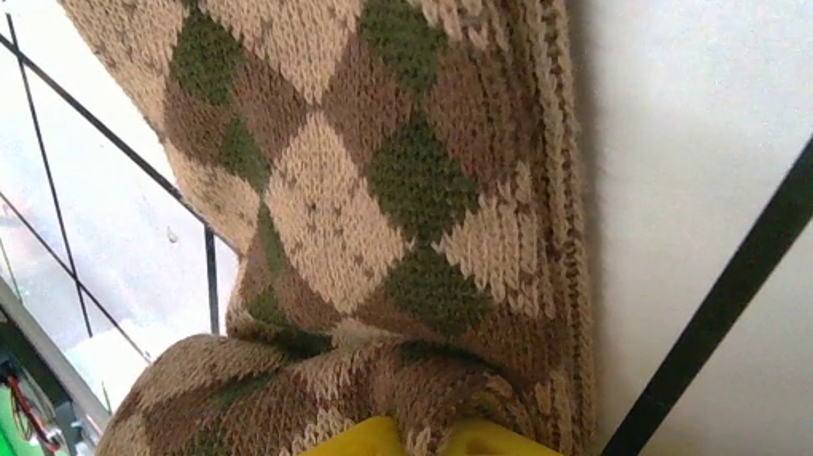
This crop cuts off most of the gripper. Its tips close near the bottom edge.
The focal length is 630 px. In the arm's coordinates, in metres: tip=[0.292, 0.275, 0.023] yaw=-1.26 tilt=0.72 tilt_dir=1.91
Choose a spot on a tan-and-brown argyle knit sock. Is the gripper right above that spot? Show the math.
Tan-and-brown argyle knit sock: at (324, 10)
Going straight down, the gripper lands at: (487, 394)
Offset right in the picture ≈ -0.015 m
Offset up in the picture ≈ 0.062 m
Picture right, in the arm's axes = (cos(yaw), sin(yaw)) = (cos(-1.26), sin(-1.26)) = (0.306, -0.952)
Picture up, in the arm's axes = (-sin(yaw), cos(yaw)) = (0.952, 0.306)
Move = offset right × picture right + offset up × picture up = -0.015 × (0.306, -0.952) + 0.062 × (0.952, 0.306) = (0.054, 0.033) m
Goal = tip + move = (0.292, 0.275) + (0.054, 0.033) = (0.346, 0.308) m
Length of the move = √(0.054² + 0.033²) = 0.063 m
Lined up (within 0.02 m)? 0.063 ≥ 0.02, so no
